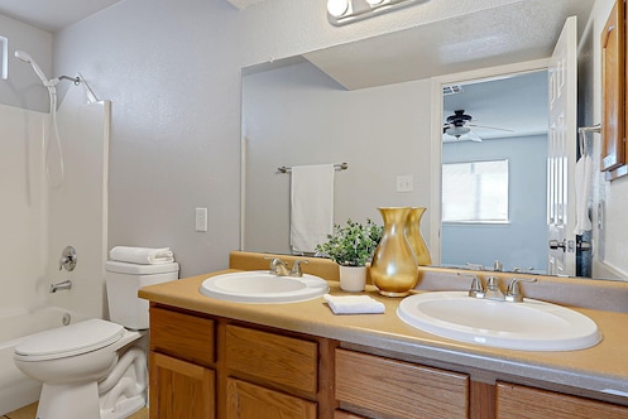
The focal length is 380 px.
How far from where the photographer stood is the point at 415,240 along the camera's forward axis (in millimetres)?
1481

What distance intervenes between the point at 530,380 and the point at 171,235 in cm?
179

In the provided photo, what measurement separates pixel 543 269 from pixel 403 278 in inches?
17.9

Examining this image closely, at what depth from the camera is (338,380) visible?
1.03 metres

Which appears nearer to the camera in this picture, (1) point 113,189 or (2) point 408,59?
(2) point 408,59

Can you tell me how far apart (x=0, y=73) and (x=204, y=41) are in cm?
163

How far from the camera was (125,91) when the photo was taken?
2270 millimetres

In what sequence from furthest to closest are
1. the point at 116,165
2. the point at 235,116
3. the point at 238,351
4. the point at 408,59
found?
the point at 116,165 → the point at 235,116 → the point at 408,59 → the point at 238,351

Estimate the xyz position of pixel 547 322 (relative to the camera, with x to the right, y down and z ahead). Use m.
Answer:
(0.62, 0.30, 1.09)

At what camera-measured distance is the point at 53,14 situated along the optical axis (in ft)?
7.85

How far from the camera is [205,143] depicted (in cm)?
197

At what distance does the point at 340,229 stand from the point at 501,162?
0.65 m

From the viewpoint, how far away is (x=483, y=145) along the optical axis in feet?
4.62

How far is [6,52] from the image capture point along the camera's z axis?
2410mm

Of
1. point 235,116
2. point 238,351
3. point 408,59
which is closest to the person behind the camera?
point 238,351

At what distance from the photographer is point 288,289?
150 cm

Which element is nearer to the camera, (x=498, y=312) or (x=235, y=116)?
(x=498, y=312)

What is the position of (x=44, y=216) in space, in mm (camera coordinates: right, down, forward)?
(-1947, 49, 2574)

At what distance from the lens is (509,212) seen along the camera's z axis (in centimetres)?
137

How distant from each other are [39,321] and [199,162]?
171 centimetres

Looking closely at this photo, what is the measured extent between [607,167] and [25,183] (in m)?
3.14

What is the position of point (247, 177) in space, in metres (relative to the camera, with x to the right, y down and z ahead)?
(-0.34, -0.16, 1.85)

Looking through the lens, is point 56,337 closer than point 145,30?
Yes
